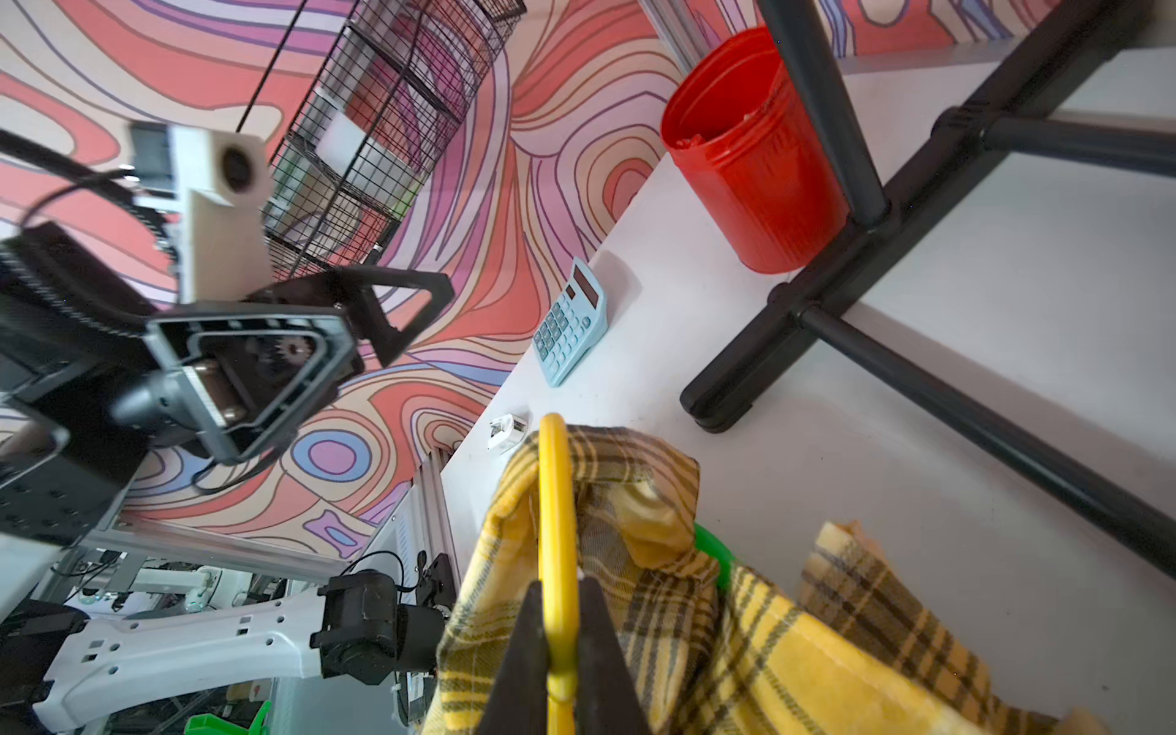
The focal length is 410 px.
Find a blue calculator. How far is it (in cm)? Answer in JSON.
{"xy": [573, 327], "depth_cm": 55.4}
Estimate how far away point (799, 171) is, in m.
0.317
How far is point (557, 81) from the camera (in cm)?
57.5
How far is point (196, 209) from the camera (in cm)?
19.9
